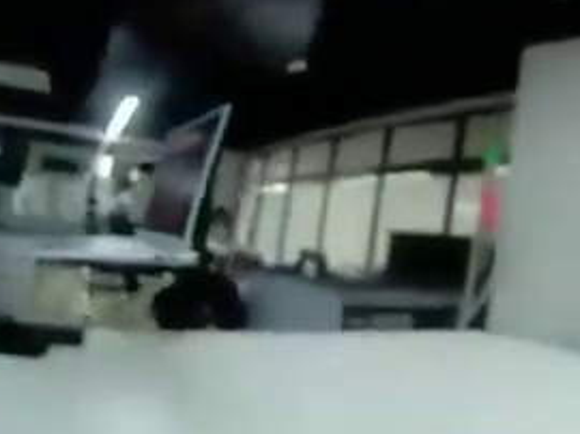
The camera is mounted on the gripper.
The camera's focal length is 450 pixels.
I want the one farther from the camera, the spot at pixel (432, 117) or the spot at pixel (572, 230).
The spot at pixel (432, 117)
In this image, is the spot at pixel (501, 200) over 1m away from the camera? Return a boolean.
True
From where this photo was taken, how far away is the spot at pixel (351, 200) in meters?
About 4.8m
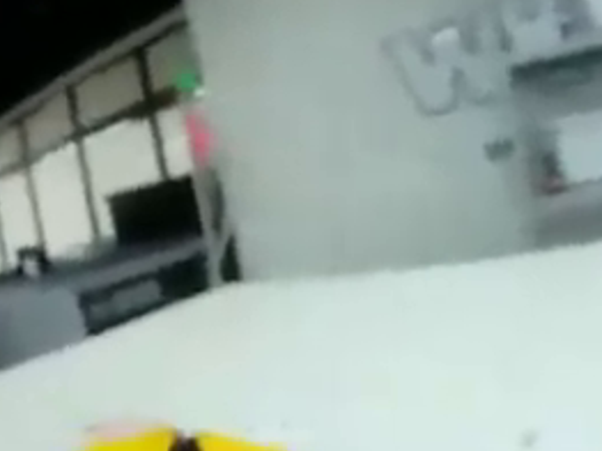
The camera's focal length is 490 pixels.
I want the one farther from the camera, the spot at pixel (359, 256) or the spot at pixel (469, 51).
The spot at pixel (359, 256)
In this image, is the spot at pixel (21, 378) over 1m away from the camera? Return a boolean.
False
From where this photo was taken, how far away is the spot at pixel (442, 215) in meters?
About 2.4m
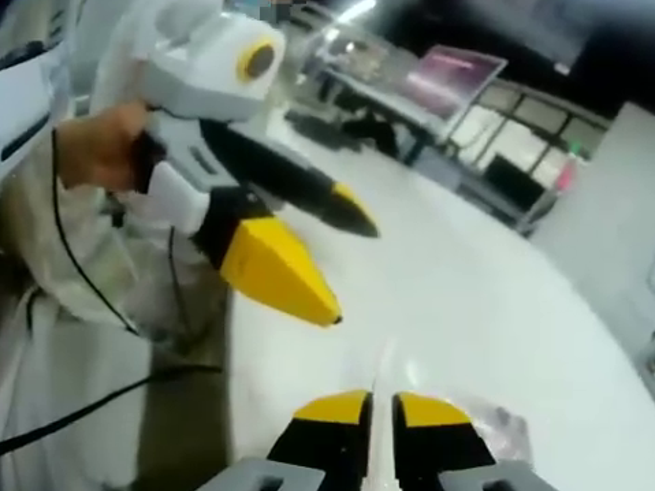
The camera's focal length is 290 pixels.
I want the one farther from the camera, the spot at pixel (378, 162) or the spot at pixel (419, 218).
The spot at pixel (378, 162)
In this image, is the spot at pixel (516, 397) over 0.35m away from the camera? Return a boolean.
False
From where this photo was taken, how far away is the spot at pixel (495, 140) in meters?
About 3.5m
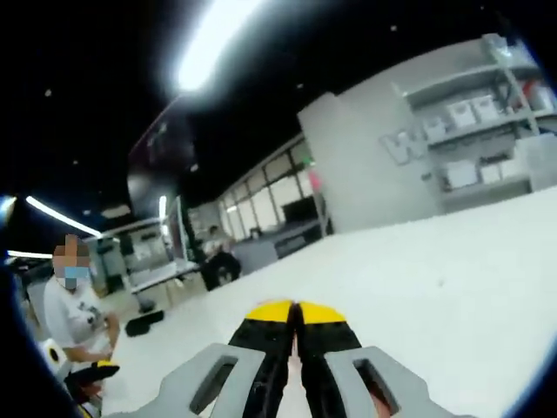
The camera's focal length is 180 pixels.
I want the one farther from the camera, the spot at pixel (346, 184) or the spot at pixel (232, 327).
The spot at pixel (346, 184)
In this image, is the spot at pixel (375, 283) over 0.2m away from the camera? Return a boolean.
True
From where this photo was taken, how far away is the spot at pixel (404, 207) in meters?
About 2.0m
